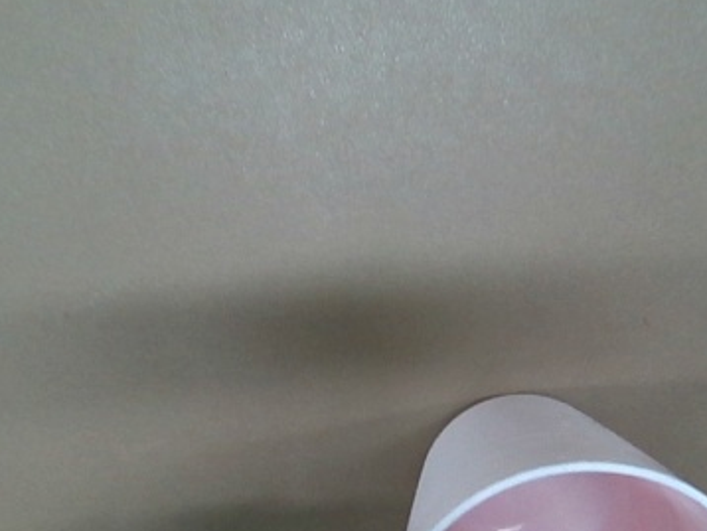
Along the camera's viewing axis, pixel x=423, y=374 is 216 mm out.
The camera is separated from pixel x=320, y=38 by 207 mm.
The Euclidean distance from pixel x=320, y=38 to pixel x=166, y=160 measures 52 mm.
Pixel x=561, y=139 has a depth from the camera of 207 mm.
